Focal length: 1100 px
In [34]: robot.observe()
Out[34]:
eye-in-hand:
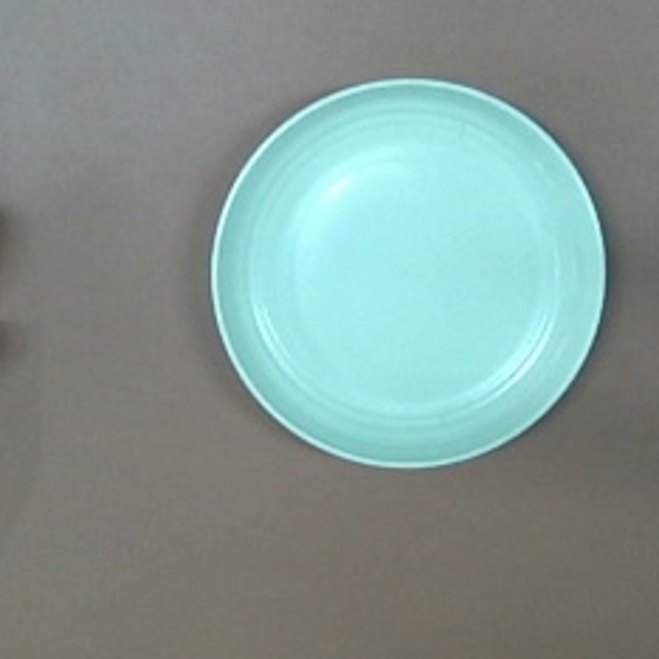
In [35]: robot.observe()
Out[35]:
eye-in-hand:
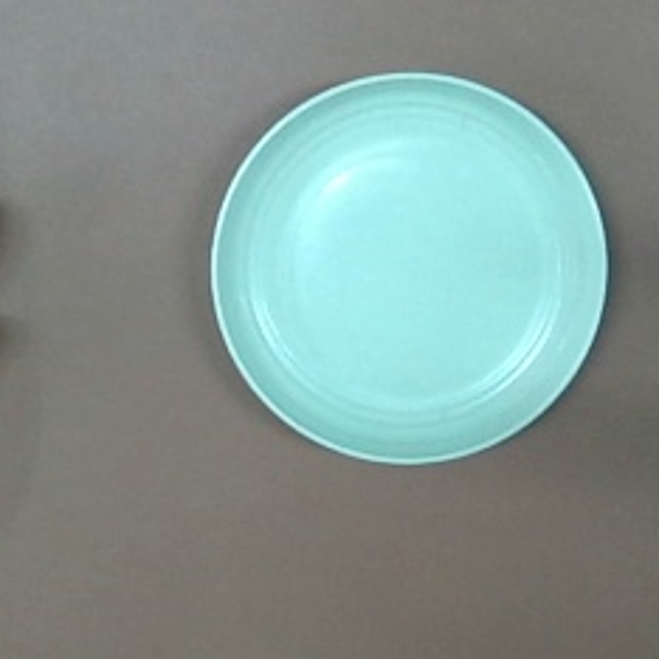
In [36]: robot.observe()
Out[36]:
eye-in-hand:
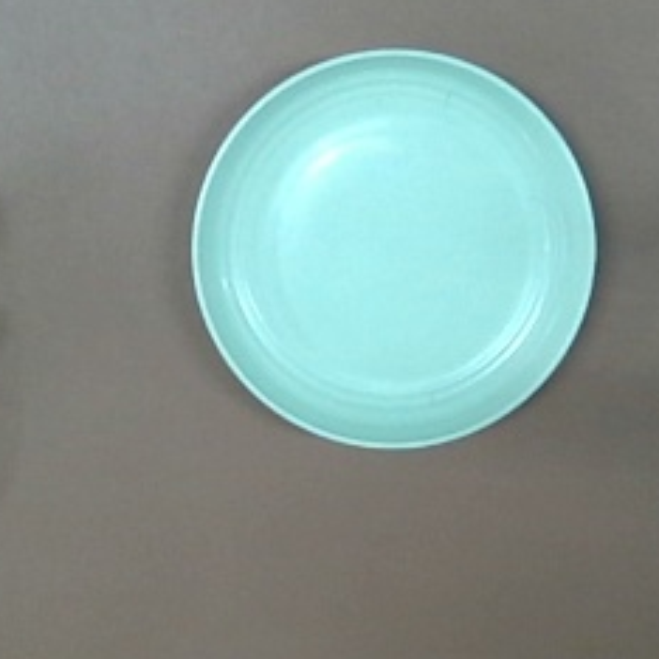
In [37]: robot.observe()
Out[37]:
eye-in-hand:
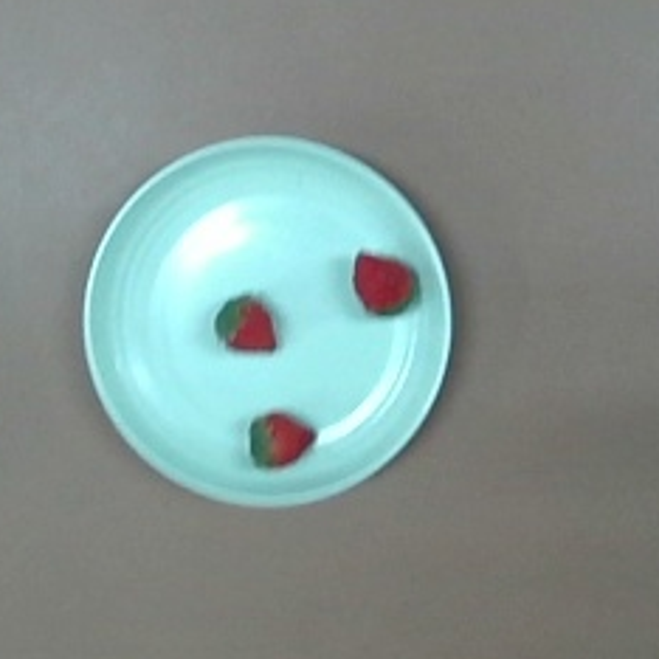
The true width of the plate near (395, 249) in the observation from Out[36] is 20 cm.
